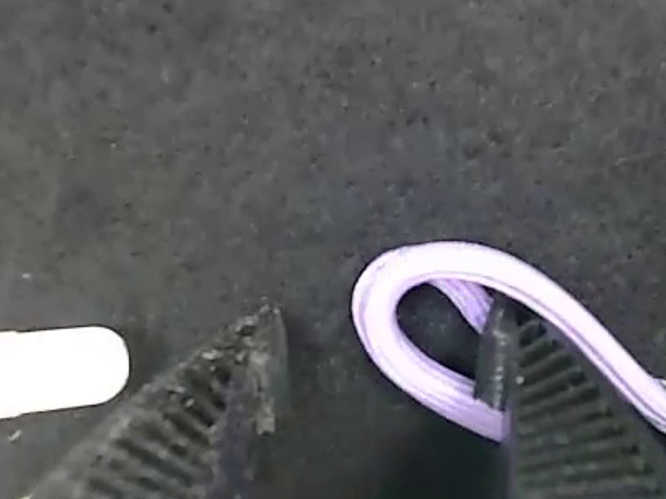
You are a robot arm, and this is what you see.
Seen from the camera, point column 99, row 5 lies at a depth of 0.123 m.
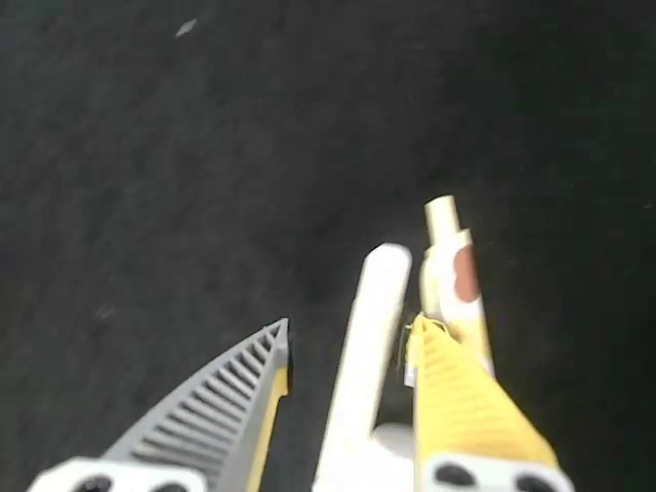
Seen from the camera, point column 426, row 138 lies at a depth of 0.143 m.
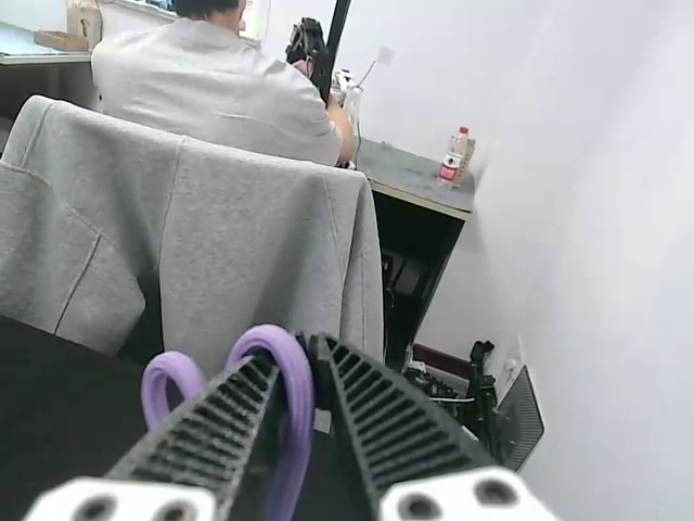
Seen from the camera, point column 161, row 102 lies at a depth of 0.786 m.
